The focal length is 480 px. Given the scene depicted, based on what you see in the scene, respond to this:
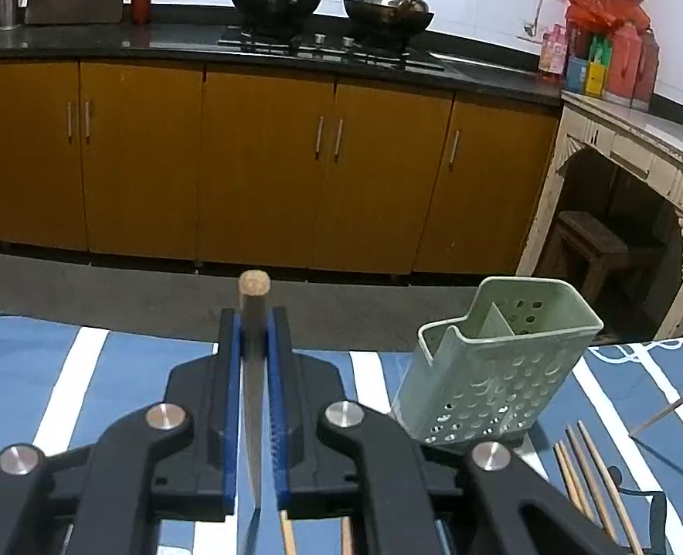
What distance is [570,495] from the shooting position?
352mm

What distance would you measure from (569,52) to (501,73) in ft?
1.581

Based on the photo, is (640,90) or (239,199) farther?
(640,90)

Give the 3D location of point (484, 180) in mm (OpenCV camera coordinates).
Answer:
(496, -313, 1547)

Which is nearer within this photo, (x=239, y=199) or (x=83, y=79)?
(x=83, y=79)

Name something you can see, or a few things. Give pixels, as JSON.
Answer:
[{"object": "knife", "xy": [253, 400]}]

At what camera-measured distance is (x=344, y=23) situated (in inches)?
65.73

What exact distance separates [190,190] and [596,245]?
4.134ft

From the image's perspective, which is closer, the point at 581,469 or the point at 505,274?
the point at 581,469

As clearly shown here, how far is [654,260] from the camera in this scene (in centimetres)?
130.1

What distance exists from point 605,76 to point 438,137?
1.001 m

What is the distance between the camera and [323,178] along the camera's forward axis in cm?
145.3

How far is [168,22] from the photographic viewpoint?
1552 millimetres

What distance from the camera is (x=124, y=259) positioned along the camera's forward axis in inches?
61.84

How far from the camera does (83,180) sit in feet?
4.328

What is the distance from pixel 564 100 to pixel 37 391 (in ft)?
5.300

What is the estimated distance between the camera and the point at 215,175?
1.390 m

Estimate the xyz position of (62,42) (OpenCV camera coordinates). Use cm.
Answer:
(-83.9, -70.8, 113.1)
